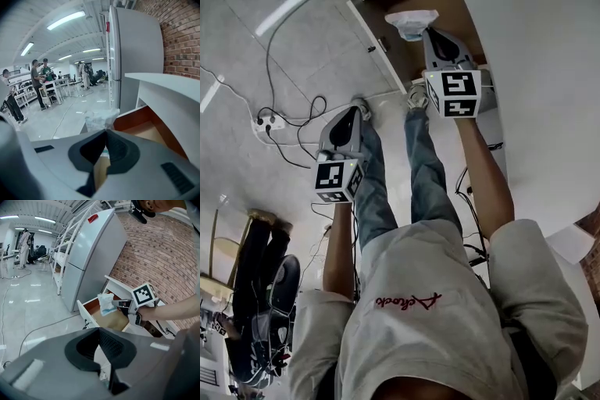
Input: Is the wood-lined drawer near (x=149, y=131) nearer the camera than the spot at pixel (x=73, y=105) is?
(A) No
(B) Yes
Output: (B) Yes
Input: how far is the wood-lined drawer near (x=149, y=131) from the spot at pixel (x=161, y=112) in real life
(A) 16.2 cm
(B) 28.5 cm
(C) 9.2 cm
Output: (A) 16.2 cm
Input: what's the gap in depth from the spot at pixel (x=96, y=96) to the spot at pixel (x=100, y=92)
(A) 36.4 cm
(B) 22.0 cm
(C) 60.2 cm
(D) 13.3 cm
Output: (A) 36.4 cm
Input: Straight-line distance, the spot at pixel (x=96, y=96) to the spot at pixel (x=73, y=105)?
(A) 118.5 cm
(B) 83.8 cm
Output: (B) 83.8 cm
